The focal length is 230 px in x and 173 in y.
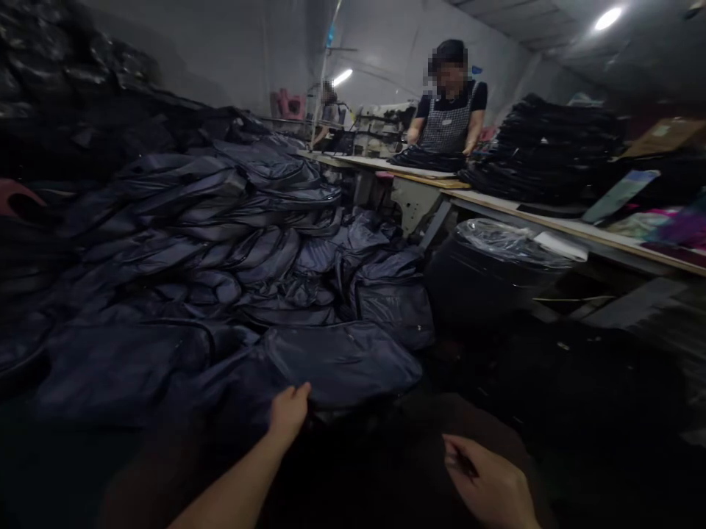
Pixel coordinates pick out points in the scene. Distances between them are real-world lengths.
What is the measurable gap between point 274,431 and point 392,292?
2.606ft

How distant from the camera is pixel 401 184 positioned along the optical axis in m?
1.253

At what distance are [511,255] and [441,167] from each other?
0.849 metres

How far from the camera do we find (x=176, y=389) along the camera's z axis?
0.580 meters

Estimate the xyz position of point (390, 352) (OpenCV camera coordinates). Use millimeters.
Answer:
(125, 387, 772)

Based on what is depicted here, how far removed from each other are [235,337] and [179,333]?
0.178 meters

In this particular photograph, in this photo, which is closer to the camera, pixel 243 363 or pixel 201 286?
pixel 243 363

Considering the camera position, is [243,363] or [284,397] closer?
[284,397]

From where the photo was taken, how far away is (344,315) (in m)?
1.110

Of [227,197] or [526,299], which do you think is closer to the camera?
[526,299]

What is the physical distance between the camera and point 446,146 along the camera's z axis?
5.081ft

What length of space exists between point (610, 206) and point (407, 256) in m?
0.679

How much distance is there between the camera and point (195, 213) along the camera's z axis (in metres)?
0.964

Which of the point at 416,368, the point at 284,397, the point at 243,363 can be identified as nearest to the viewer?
the point at 284,397

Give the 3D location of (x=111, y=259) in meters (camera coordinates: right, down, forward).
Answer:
(-1.110, -0.033, 1.009)

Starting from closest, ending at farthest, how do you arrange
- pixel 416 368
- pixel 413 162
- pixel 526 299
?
pixel 416 368 → pixel 526 299 → pixel 413 162

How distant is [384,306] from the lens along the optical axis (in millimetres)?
1041

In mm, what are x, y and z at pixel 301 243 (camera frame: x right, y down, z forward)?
(-260, -141, 1171)

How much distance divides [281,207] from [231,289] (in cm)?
53.6

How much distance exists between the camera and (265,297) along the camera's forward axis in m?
0.979

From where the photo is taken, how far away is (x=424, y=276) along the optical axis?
1.108m

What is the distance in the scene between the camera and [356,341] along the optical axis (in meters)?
0.795

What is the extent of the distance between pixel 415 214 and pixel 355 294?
0.656 metres
